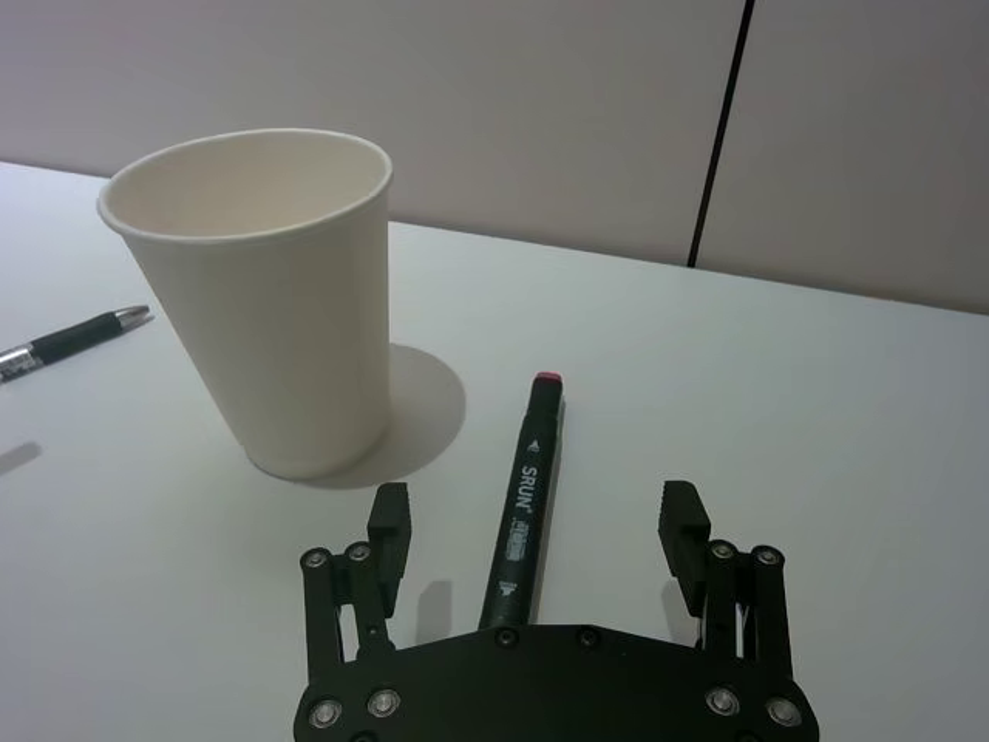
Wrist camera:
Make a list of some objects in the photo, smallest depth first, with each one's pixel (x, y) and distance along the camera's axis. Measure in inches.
white paper cup: [263, 251]; 6.6 in
black marker: [515, 561]; 7.7 in
black pen: [16, 362]; 11.3 in

